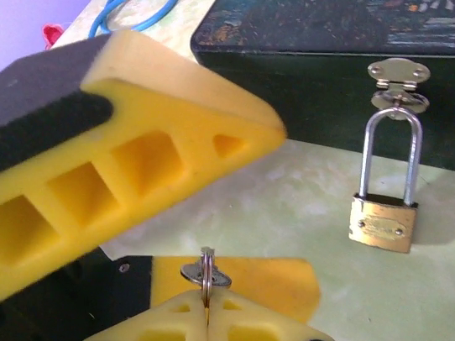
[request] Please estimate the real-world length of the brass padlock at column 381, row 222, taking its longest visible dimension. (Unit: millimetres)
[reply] About 72 millimetres.
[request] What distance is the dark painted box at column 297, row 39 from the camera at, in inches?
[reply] Roughly 6.4 inches.
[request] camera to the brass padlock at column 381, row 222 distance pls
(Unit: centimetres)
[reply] I'd estimate 16.6 centimetres.
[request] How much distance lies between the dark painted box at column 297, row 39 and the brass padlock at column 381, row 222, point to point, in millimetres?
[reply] About 102 millimetres, straight-line.
